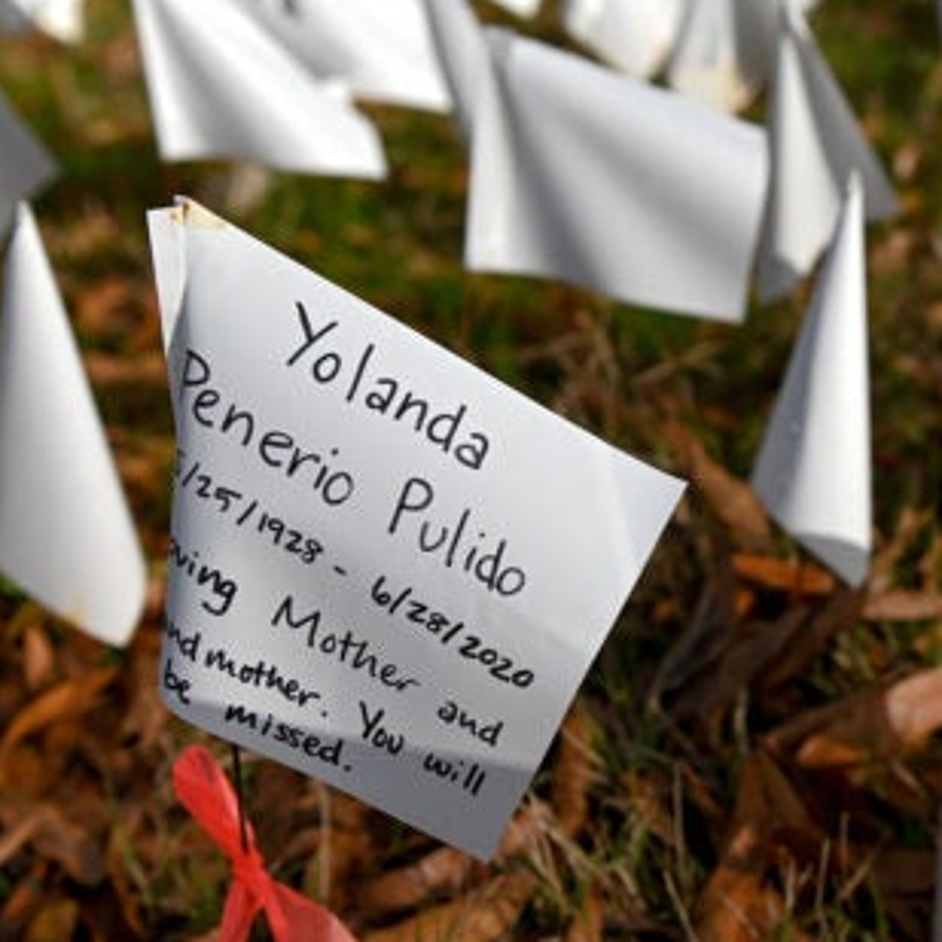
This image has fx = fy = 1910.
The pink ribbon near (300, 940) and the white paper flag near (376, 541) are 12.6 cm apart.
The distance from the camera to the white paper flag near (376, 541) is 39.2 cm.
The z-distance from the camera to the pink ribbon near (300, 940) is 46.5 cm.
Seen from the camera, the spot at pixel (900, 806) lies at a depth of 56.4 cm.
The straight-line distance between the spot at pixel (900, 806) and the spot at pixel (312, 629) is 21.8 cm.
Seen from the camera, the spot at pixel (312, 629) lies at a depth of 40.7 cm.
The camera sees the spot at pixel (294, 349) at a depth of 38.1 cm.
